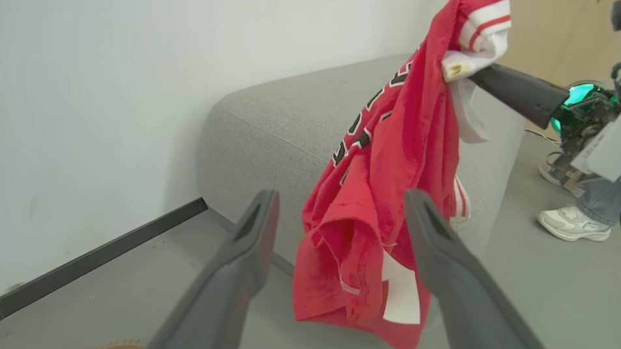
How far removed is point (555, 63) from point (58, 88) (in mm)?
1927

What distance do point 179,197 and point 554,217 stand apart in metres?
1.109

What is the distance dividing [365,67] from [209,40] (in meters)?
0.464

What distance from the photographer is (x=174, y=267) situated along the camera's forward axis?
0.704 m

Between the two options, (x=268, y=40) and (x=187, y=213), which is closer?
(x=268, y=40)

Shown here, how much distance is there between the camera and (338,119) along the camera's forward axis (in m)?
0.551

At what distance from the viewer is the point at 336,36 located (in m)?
0.895

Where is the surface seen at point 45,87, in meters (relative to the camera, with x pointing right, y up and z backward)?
(-0.365, 0.120, -0.462)

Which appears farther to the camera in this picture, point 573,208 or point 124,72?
point 573,208

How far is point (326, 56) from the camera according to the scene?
35.63 inches

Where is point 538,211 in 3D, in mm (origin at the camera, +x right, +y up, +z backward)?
(814, -138, -1057)

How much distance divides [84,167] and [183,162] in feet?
0.624

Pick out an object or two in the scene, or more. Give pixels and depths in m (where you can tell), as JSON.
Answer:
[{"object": "jersey", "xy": [387, 144]}, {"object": "wooden panel", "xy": [543, 1], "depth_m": 1.335}]

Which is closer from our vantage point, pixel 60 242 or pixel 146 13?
pixel 146 13

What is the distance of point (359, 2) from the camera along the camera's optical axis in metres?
0.890

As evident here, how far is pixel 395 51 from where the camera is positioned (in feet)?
4.008

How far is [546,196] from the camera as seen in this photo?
3.754 ft

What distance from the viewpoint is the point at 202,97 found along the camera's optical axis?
66.7 centimetres
